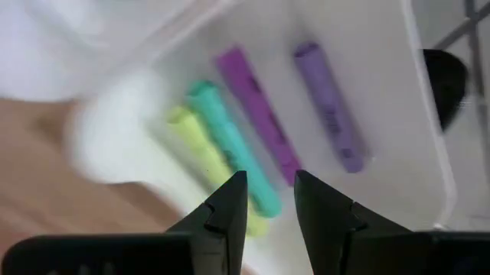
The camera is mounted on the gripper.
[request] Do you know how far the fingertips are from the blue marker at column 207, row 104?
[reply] Distance is 6.8 cm.
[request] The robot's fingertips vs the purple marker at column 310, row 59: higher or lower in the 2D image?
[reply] In the 2D image, the robot's fingertips appear lower than the purple marker at column 310, row 59.
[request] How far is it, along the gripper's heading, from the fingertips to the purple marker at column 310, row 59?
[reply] The purple marker at column 310, row 59 is 7.6 cm ahead.
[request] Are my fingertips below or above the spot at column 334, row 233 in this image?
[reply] In the image, the fingertips are above the spot at column 334, row 233.
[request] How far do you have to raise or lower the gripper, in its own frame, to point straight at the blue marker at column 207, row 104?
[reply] The TCP, moving up or down in the end effector's frame to center on the blue marker at column 207, row 104, needs to go 2.2 cm up.
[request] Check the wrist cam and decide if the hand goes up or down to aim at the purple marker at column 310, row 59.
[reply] Go up to aim at the purple marker at column 310, row 59.
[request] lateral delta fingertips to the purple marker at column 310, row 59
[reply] Roughly 3.1 cm to the right for the purple marker at column 310, row 59.
